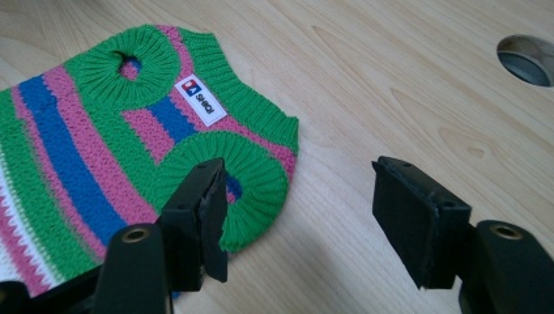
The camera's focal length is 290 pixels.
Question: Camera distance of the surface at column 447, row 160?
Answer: Estimated at 16.6 centimetres.

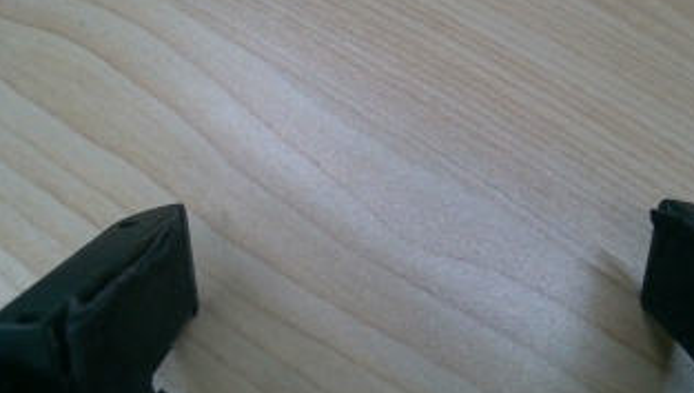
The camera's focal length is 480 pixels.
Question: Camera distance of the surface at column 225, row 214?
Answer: Estimated at 11.0 centimetres.

